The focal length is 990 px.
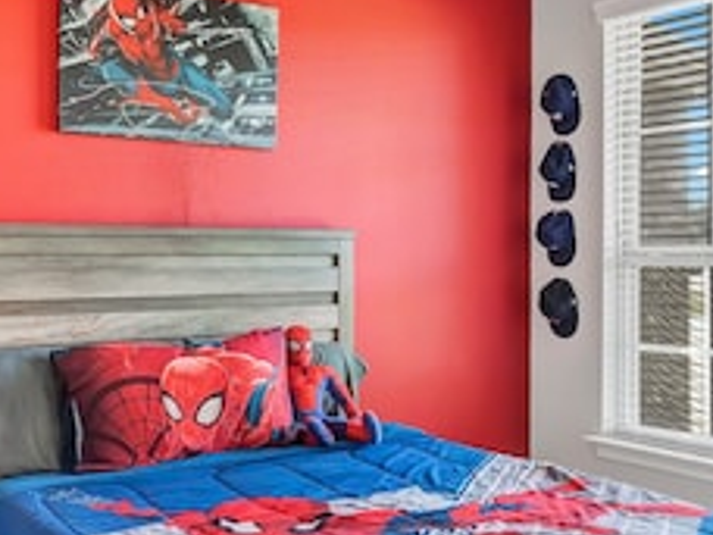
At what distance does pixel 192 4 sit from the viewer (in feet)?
11.3

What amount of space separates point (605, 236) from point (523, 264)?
452 mm

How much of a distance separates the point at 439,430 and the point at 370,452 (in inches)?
43.5

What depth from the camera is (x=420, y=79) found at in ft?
13.4

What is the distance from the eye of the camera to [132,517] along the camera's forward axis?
7.90 feet

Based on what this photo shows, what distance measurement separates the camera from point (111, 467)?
2.87 meters

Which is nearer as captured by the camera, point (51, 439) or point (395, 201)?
point (51, 439)

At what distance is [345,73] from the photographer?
388 centimetres

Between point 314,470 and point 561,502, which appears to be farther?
point 314,470

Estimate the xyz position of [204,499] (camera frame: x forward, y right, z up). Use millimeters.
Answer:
(2579, -380, -587)

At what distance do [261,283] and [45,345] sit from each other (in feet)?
2.54

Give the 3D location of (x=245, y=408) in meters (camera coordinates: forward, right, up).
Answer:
(3.06, -0.33, -0.42)

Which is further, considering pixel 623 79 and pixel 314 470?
pixel 623 79

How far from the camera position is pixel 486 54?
4268 mm

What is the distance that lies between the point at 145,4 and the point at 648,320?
2.28 meters

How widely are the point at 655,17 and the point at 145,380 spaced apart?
2422 mm

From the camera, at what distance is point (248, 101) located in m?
3.59

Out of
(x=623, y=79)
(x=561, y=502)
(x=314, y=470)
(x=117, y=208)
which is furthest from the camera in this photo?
(x=623, y=79)

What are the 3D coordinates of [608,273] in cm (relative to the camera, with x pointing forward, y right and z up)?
(405, 105, -2)

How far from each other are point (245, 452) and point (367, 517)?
78 cm

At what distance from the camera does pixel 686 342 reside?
382 centimetres

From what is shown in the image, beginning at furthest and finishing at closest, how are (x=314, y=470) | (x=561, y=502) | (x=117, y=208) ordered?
(x=117, y=208) → (x=314, y=470) → (x=561, y=502)

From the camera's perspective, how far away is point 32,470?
286 cm
